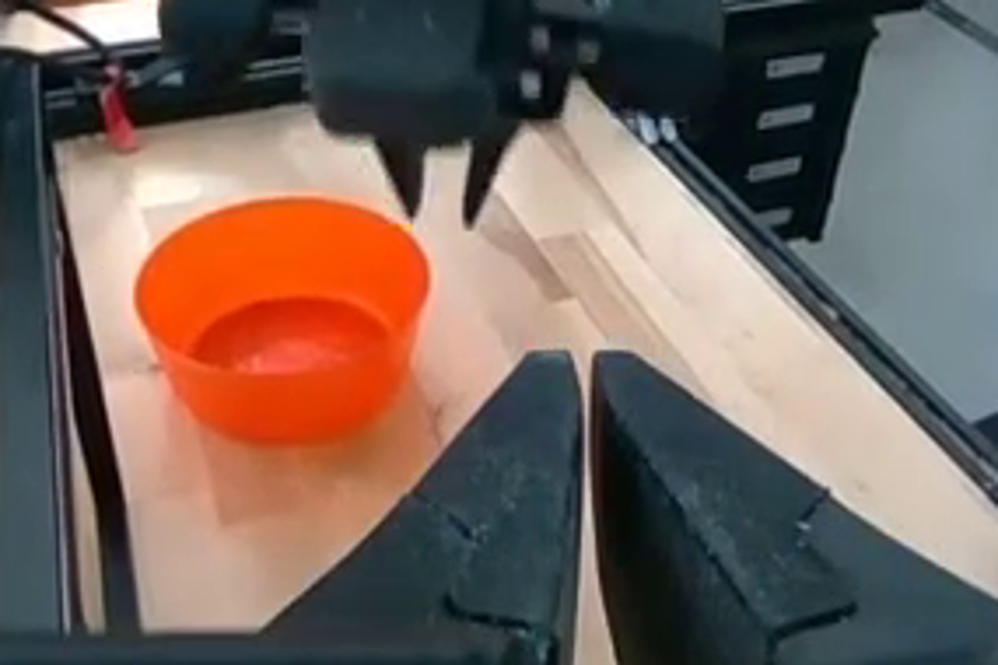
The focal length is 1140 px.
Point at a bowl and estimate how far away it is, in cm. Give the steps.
Location: (285, 281)
Edges: (141, 320), (418, 320)
Span in the image = 418 - 141 = 277 px
True span ~ 11.3 cm
Distance = focal length * true span / span in the image = 1140 * 11.3 / 277 = 46.5 cm
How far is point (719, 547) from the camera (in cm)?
6.7
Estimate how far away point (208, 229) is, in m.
0.49
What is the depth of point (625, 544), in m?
0.09
